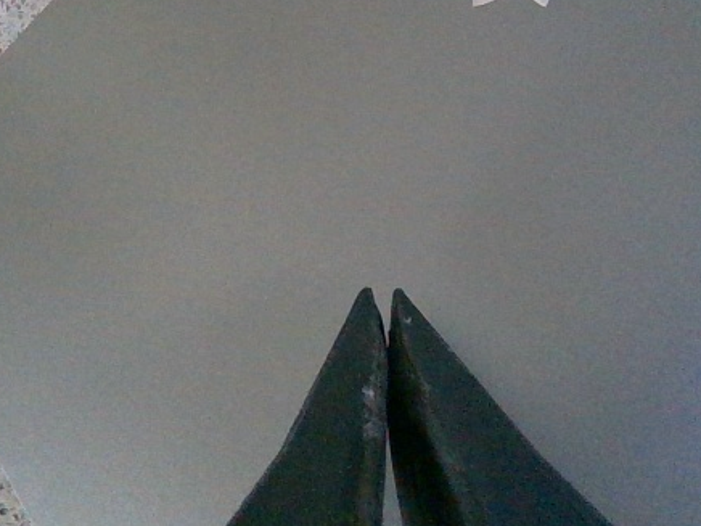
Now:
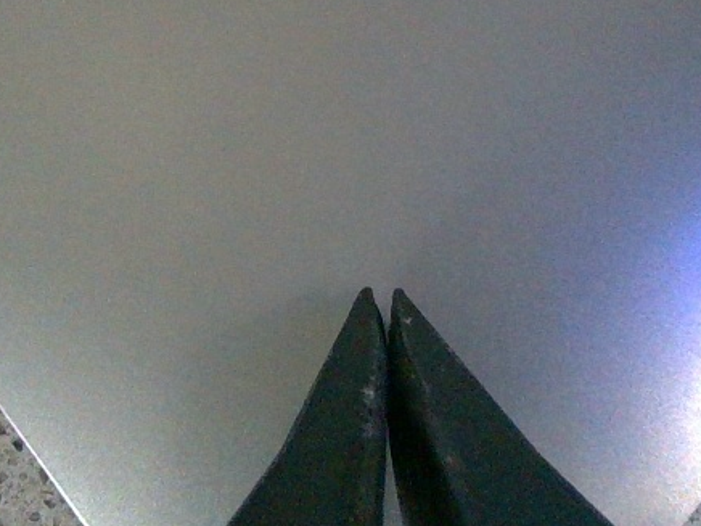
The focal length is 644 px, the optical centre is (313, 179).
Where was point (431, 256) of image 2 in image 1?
hidden
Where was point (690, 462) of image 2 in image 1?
out of view
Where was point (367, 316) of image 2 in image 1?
on the gripper
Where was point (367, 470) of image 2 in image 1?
on the gripper
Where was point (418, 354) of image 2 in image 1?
on the gripper
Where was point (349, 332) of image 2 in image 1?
on the gripper
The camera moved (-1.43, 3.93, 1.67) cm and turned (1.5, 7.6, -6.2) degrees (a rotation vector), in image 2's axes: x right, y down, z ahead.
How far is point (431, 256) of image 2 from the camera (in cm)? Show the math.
Match in image 1: hidden, so can't triangulate
Depth by eye: about 10.8 cm
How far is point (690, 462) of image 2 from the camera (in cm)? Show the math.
Match in image 1: out of view, so can't triangulate
Depth by eye: about 9.9 cm
